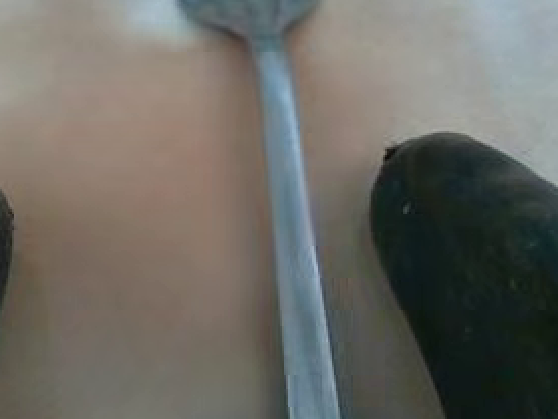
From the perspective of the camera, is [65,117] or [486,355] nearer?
[486,355]

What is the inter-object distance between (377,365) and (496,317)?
0.023 m

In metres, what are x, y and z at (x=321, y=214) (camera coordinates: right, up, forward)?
(0.005, -0.001, 0.106)

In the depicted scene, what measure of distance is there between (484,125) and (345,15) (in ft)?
0.087

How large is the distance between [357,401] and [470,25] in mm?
62

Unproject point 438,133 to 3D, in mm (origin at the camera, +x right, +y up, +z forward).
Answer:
(20, 9, 105)

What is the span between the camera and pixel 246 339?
0.096 metres

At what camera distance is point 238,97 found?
4.58 inches

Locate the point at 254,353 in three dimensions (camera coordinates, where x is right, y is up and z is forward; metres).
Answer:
(-0.003, -0.017, 0.095)

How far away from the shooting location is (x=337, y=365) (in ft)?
0.307

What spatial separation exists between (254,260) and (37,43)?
5.0 cm

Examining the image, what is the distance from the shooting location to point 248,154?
11.1 centimetres

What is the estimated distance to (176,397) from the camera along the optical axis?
93mm

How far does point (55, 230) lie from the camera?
0.105 metres

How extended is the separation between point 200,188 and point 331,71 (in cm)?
2.7

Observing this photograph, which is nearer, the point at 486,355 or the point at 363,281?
the point at 486,355

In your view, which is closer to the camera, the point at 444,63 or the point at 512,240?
the point at 512,240

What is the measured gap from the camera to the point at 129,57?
0.120m

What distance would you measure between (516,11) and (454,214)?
55 mm

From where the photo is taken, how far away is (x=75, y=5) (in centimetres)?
12.5

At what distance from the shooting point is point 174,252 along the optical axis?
4.08 inches
